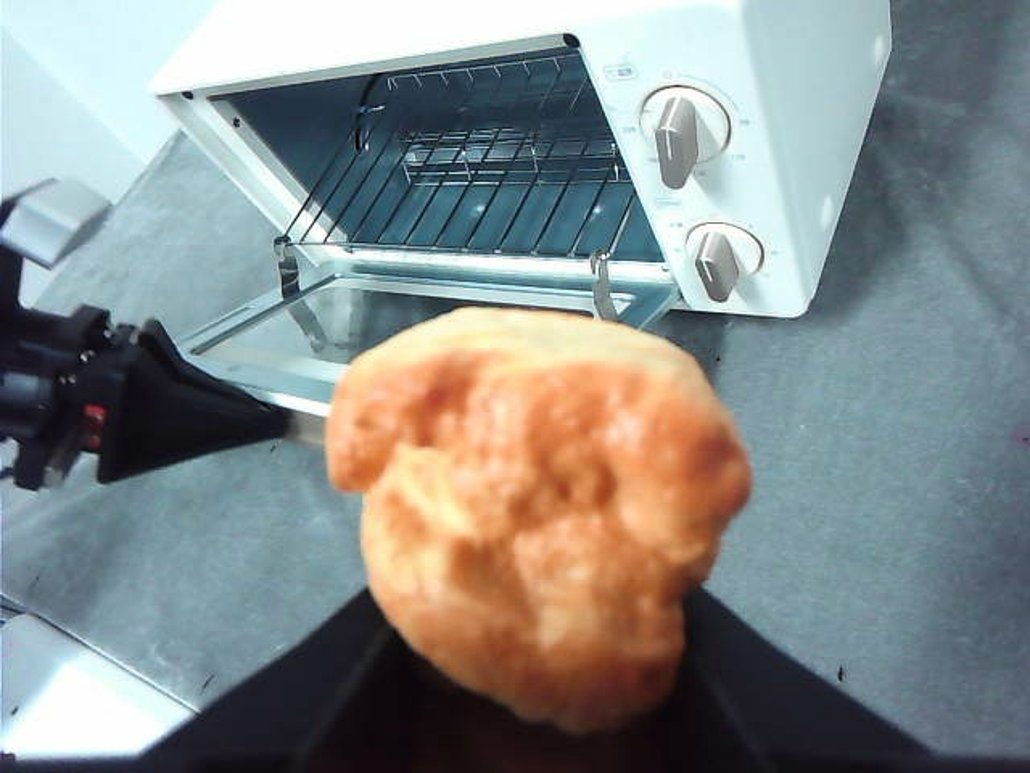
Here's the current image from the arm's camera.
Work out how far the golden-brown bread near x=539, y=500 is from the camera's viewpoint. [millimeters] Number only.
75
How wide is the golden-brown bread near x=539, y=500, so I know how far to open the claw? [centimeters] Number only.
4.6
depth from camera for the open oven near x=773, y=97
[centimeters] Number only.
27.4
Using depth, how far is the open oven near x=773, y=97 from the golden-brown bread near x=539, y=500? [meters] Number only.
0.249
